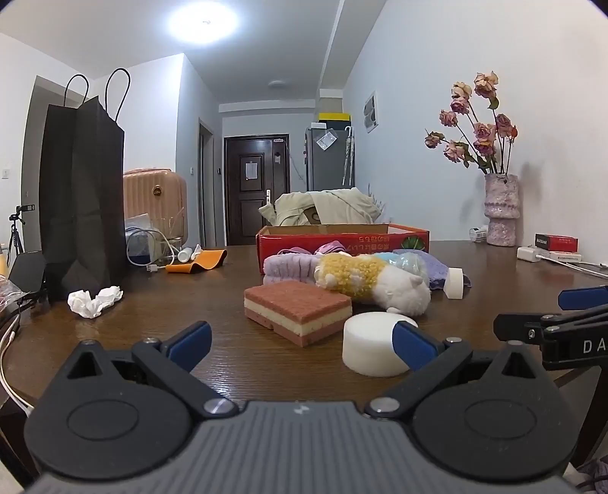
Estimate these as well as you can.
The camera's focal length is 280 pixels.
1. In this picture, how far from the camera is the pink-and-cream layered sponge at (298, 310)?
249 millimeters
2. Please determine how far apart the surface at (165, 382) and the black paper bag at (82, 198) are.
432 millimeters
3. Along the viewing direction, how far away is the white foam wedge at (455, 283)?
345 millimeters
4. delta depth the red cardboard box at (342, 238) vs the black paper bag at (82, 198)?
159 millimeters
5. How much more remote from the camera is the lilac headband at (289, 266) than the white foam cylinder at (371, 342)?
183 millimeters
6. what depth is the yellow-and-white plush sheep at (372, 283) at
316 millimeters
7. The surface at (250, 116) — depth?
4663 millimeters
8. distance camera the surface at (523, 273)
444 millimeters
